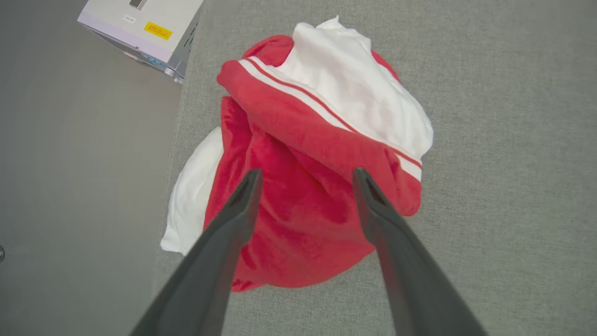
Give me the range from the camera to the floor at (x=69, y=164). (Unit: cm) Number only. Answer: 64.9
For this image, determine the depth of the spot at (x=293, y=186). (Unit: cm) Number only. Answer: 13.8
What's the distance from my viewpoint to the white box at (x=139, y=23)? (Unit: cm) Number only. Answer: 45.0
